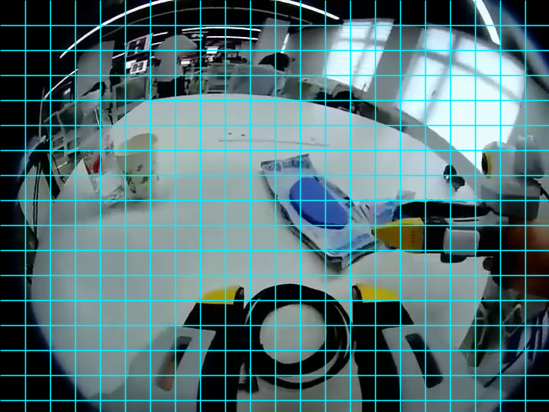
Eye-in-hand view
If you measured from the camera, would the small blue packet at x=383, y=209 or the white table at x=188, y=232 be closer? white table
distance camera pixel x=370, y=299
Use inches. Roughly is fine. 3
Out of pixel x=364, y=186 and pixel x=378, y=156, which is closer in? pixel x=364, y=186
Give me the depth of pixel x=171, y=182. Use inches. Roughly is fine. 10
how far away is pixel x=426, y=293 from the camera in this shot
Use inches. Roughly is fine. 8
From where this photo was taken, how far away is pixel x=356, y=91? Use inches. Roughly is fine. 106
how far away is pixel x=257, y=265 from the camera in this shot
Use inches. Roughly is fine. 8
